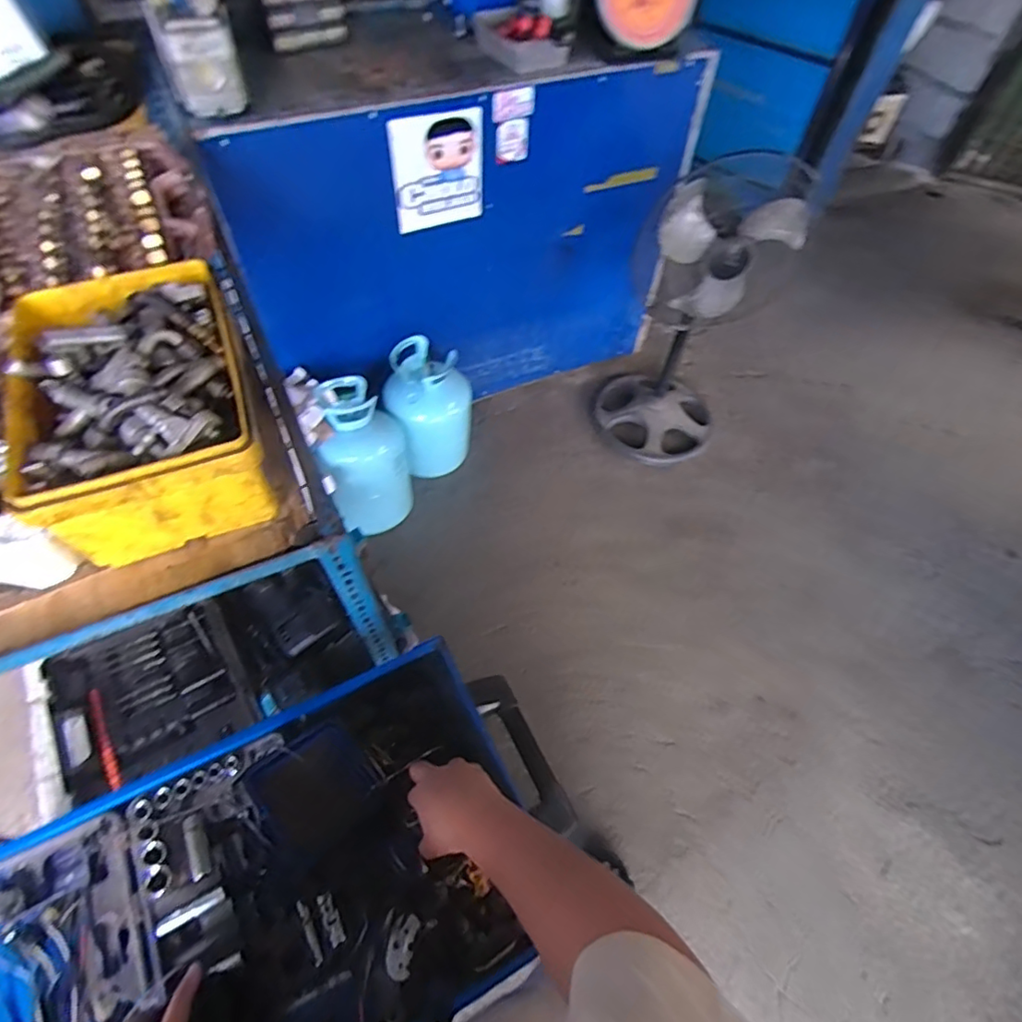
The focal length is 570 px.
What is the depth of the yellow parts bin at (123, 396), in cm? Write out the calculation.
Opposite edges: (90, 280), (155, 557)
Real size ~ 29.2 cm
Size in pixels = sqrt((155 - 90)**2 + (557 - 280)**2) = 285 px
Depth = focal length * real size / size in pixels = 570 * 29.2 / 285 = 58.4 cm
